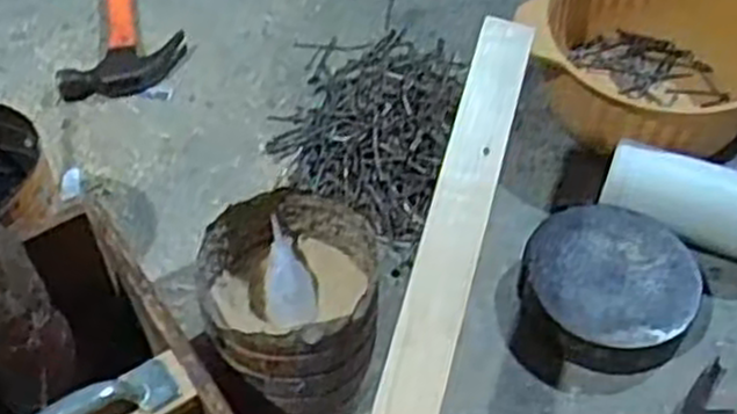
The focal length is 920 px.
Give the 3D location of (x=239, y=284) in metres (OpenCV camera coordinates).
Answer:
(-0.098, 0.059, 0.695)

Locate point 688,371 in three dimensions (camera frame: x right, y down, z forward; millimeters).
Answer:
(249, 128, 739)

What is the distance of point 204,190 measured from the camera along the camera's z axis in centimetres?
83.7

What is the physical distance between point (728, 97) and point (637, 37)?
4.35 inches

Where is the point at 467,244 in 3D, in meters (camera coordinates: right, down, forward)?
(0.061, 0.023, 0.580)

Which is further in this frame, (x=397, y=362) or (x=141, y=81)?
(x=141, y=81)

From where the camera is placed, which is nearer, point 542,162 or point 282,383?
point 282,383

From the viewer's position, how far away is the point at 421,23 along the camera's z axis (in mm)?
995

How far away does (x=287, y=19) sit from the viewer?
99.8cm

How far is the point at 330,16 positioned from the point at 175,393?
545mm

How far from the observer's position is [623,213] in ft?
2.584

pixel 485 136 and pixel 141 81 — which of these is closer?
pixel 485 136

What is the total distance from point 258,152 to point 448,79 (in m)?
0.208

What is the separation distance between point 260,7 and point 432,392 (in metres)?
0.602

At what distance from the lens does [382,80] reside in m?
0.918

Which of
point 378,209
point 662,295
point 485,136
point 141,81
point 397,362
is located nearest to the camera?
point 397,362

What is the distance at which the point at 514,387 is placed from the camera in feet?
2.385

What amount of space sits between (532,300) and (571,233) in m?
0.069

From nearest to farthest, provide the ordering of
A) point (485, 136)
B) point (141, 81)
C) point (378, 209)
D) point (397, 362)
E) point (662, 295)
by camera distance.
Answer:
point (397, 362)
point (485, 136)
point (662, 295)
point (378, 209)
point (141, 81)

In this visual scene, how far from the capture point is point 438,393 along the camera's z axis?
52.7 centimetres

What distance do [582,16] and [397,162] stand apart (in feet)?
0.870

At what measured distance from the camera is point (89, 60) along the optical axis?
95.1cm

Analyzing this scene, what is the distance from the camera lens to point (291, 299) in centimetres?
67.9
